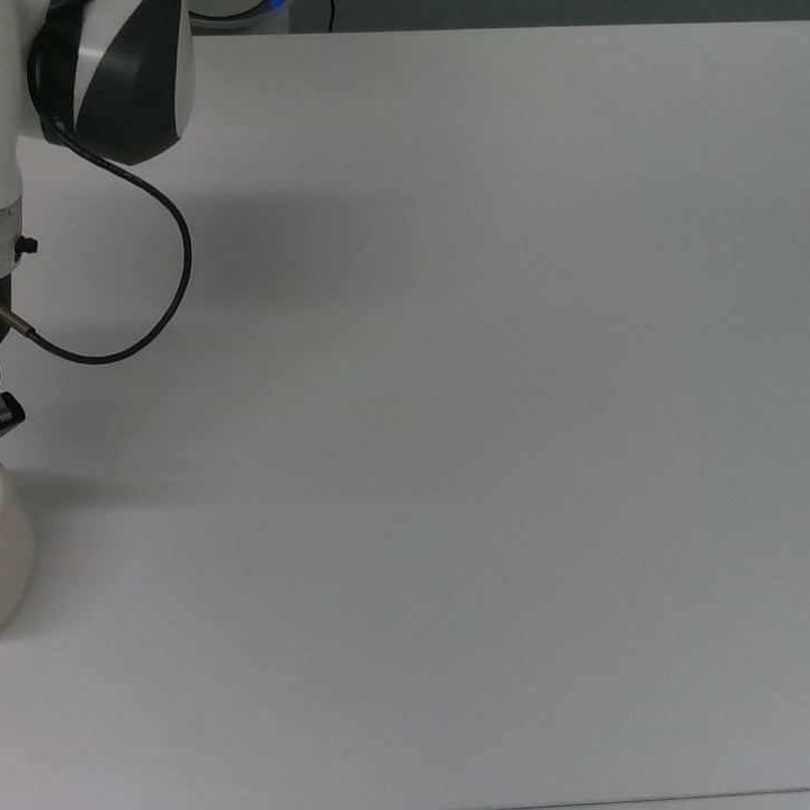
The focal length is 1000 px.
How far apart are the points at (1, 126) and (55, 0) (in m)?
0.10
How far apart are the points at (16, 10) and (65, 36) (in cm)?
5.6
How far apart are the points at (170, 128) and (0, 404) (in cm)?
20.9
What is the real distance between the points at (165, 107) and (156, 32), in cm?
4.3
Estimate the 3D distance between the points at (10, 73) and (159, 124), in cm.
10.4
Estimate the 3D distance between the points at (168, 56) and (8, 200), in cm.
12.9
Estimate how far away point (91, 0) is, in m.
0.60
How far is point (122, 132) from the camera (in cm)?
61.2
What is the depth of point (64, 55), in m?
0.59
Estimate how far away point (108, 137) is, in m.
0.62
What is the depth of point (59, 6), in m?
0.60
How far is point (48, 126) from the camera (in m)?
0.62
